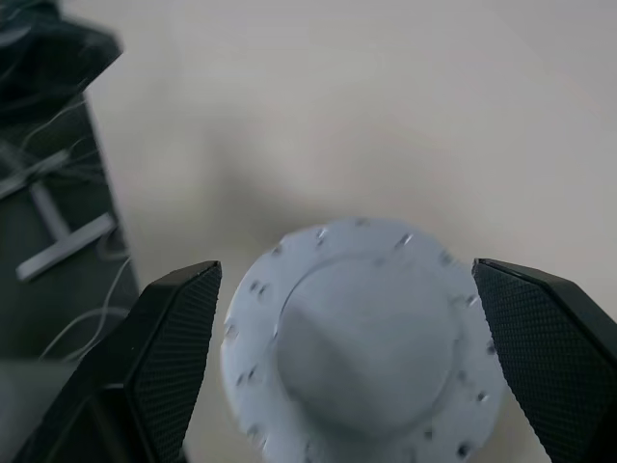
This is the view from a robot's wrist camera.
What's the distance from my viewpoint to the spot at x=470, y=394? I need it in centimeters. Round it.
roughly 11 cm

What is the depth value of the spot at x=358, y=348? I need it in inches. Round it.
roughly 5 in

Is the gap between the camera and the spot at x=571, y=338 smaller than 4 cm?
no

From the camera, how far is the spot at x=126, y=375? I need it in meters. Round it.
roughly 0.06 m

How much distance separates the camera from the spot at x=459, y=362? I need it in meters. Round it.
roughly 0.12 m

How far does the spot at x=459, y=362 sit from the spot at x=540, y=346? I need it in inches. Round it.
roughly 2 in

